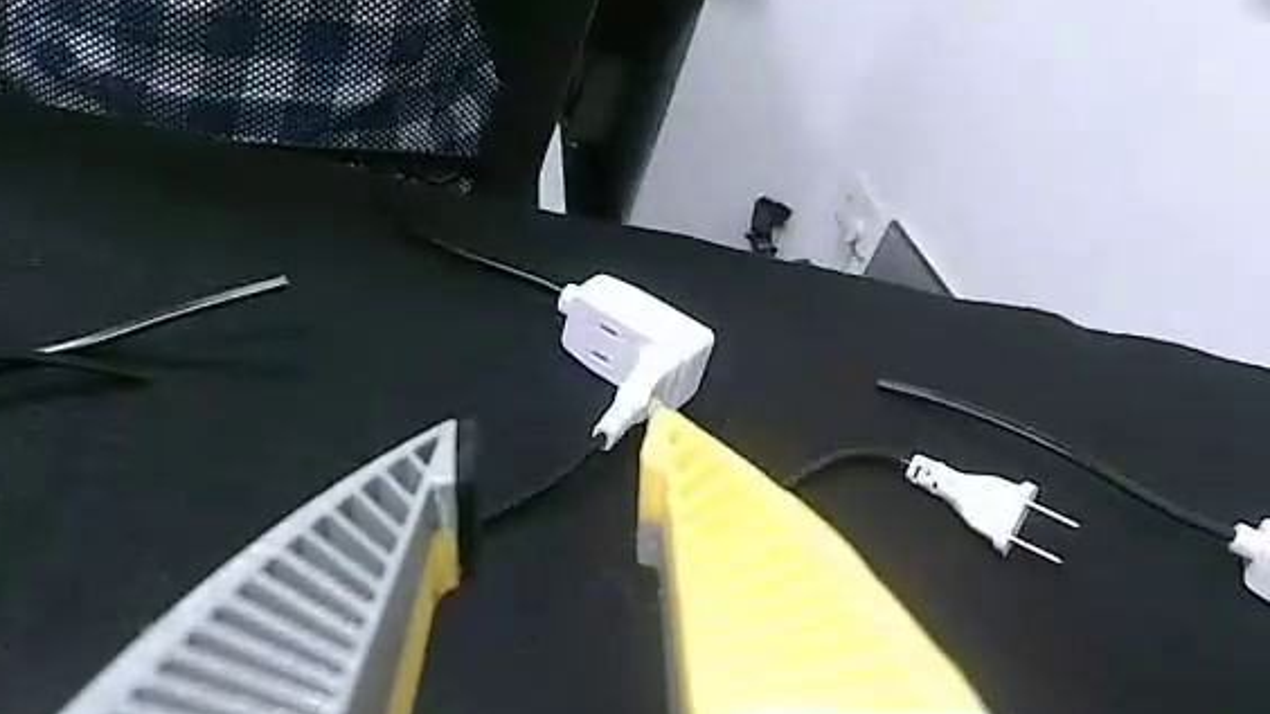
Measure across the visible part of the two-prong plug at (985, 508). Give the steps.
Actual size ≈ 2.0 cm
Endpoints: (970, 528), (1008, 480)
Apparent size = √((1008 - 970)² + (528 - 480)²) = 61 px
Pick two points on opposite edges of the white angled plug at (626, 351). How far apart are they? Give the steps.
Actual size ≈ 4.2 cm
Endpoints: (586, 366), (702, 325)
Apparent size = √((702 - 586)² + (366 - 325)²) = 123 px
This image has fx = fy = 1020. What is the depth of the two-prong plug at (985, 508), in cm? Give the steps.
Depth = focal length × actual size / apparent size = 1020 × 2.0 / 61 = 33.4 cm
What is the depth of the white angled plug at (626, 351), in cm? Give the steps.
Depth = focal length × actual size / apparent size = 1020 × 4.2 / 123 = 34.8 cm
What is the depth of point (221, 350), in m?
0.310
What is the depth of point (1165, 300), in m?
0.981
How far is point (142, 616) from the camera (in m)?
0.228
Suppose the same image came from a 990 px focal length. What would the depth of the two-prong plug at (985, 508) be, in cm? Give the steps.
Depth = focal length × actual size / apparent size = 990 × 2.0 / 61 = 32.5 cm
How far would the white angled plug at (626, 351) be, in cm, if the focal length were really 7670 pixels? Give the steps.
Depth = focal length × actual size / apparent size = 7670 × 4.2 / 123 = 261.9 cm
